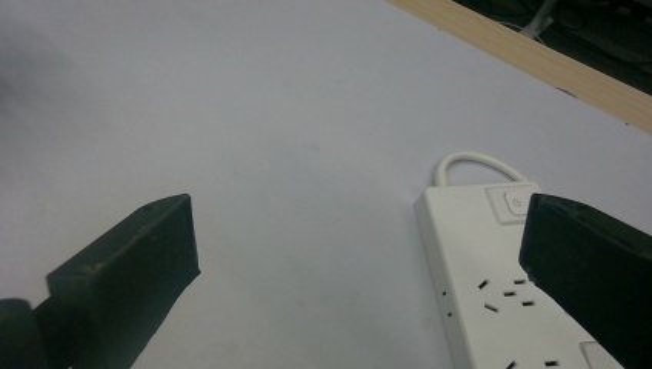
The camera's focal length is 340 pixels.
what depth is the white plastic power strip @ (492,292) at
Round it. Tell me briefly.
Roughly 0.20 m.

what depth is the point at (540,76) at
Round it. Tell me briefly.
Roughly 0.36 m.

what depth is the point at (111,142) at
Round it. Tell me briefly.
Roughly 0.27 m.

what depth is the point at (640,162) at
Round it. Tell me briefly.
Roughly 0.28 m.

